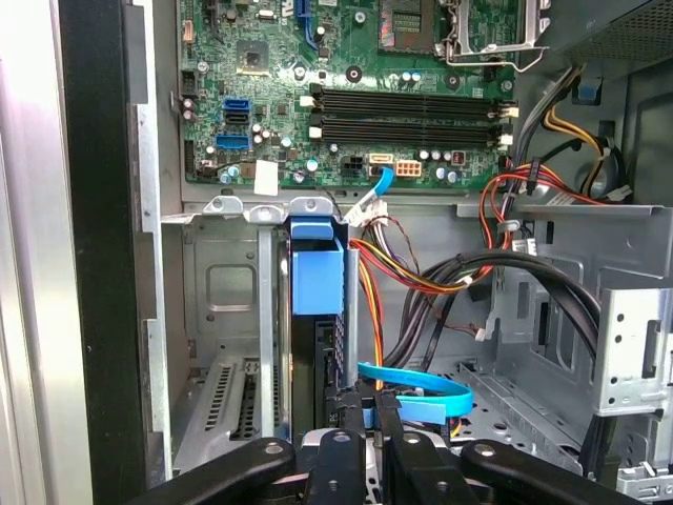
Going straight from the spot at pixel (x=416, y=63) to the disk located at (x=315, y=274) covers 22 cm.
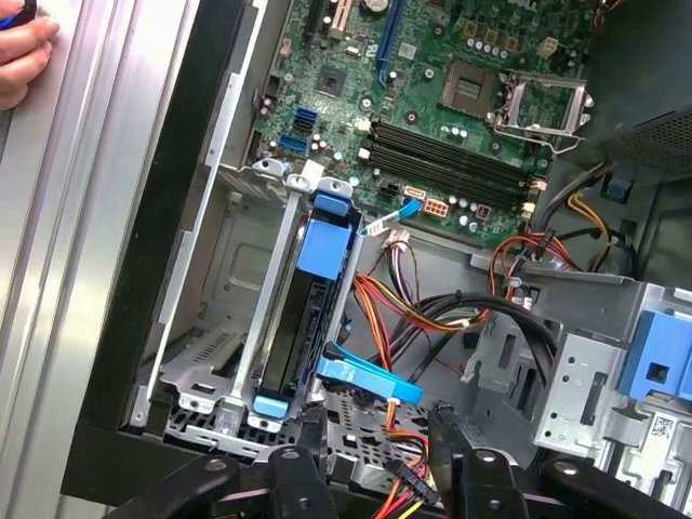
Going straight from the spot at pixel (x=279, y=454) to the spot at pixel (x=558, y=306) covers 25 cm.
